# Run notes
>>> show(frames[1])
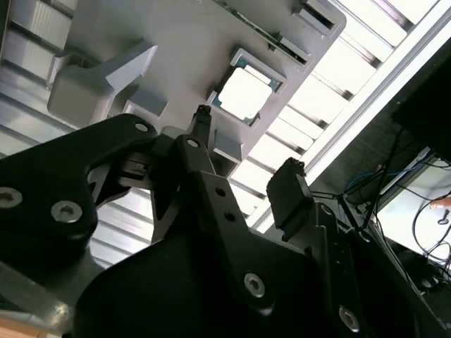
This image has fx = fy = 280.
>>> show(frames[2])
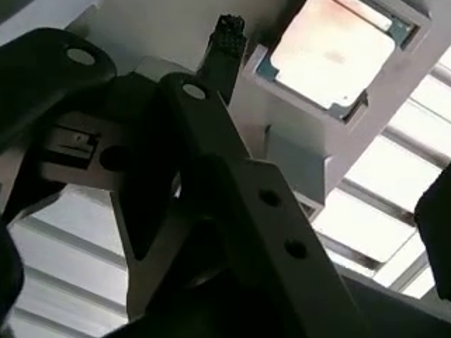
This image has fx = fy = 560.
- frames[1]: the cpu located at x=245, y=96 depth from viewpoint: 27.7 cm.
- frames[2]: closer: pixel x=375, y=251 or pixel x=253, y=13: Pixel x=253, y=13.
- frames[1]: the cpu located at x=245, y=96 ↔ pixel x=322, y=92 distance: 8.7 cm.
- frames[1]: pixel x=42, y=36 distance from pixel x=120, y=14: 8.6 cm.
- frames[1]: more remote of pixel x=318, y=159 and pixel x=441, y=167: Pixel x=441, y=167.
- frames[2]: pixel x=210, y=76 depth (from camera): 12.4 cm.
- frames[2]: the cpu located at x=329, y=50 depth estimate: 23.2 cm.
